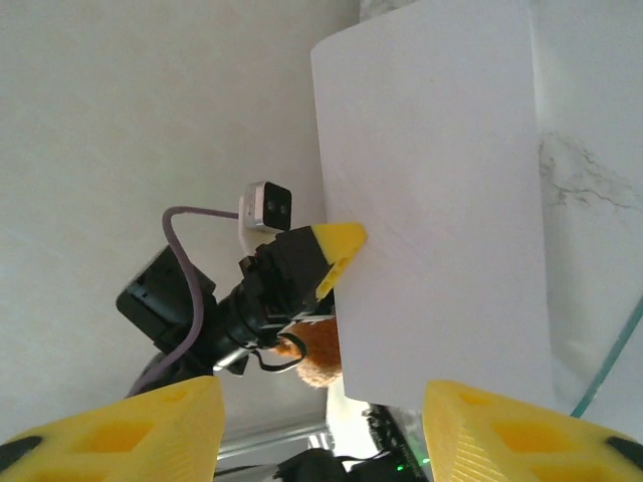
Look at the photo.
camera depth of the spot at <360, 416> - 62.8 centimetres
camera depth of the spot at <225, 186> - 56.0 centimetres
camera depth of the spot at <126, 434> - 7.2 centimetres
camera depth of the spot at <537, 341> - 23.7 centimetres
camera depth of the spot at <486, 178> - 26.1 centimetres
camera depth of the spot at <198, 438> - 7.7 centimetres
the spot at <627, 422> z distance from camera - 20.9 centimetres
